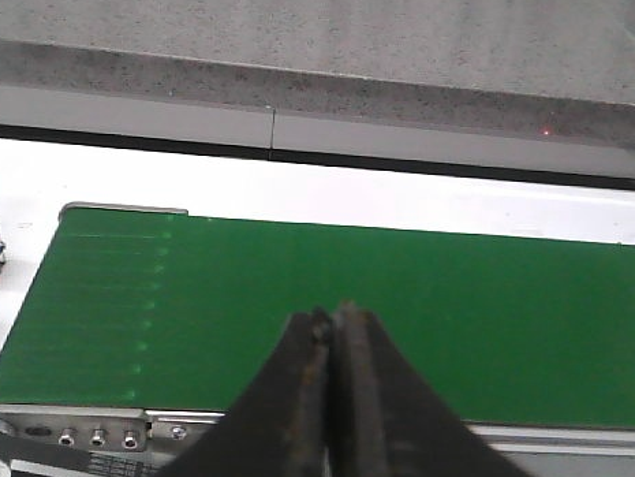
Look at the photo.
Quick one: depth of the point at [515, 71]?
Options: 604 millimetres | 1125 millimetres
604 millimetres
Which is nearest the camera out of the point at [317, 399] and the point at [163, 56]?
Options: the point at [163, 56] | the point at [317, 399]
the point at [317, 399]
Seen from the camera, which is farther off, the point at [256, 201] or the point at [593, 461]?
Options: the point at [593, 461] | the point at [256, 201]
the point at [256, 201]
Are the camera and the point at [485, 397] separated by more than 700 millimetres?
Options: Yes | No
No
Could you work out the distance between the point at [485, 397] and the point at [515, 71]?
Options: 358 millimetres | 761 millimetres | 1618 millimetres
358 millimetres
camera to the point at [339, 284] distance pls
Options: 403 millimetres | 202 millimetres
403 millimetres
